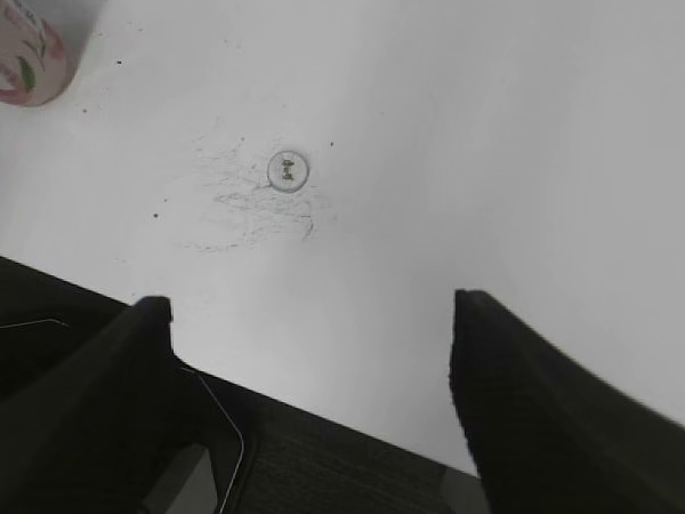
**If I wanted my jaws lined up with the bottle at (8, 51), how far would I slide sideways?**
The off-center distance of the bottle at (8, 51) from the gripper centerline is 17.6 centimeters to the left.

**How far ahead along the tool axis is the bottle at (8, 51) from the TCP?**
The approach-axis offset between the TCP and the bottle at (8, 51) is 24.7 centimeters.

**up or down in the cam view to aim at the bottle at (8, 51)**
For the fingers to point right at the bottle at (8, 51), the wrist-cam view says move up.

